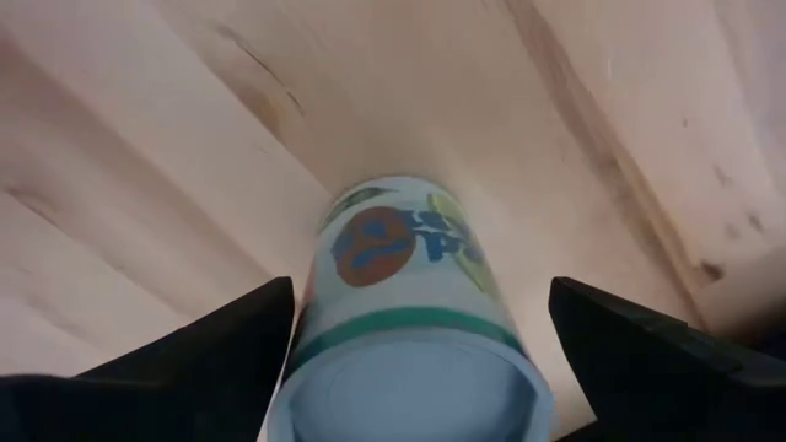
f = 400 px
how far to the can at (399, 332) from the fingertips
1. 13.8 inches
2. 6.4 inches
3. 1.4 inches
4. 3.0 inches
3
